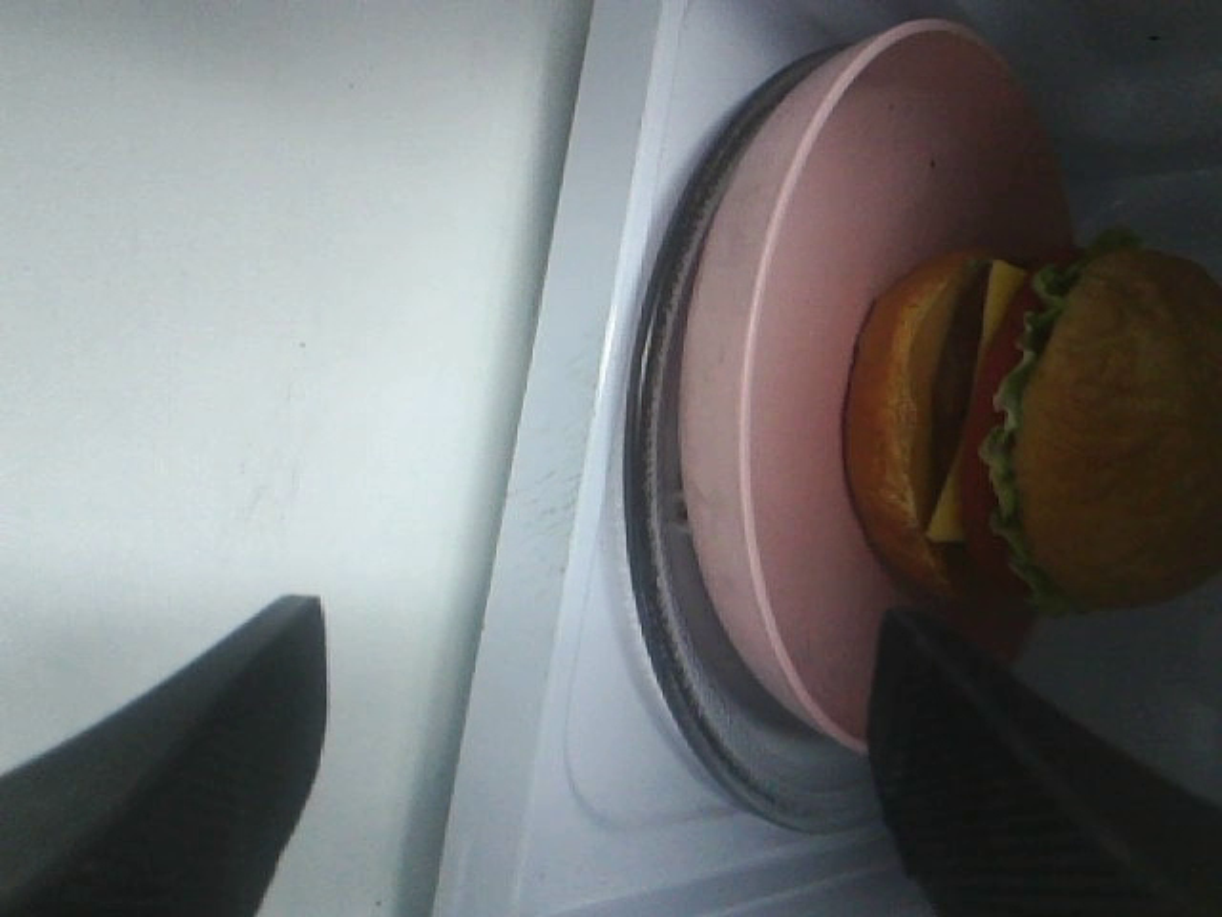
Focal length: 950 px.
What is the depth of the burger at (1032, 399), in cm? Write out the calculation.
True size: about 9.4 cm
Endpoints: (1032, 264), (1032, 608)
Size in pixels = 608 - 264 = 344 px
Depth = focal length * true size / size in pixels = 950 * 9.4 / 344 = 26.0 cm
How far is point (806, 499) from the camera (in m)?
0.278
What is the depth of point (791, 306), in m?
0.269
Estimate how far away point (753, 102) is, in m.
0.250
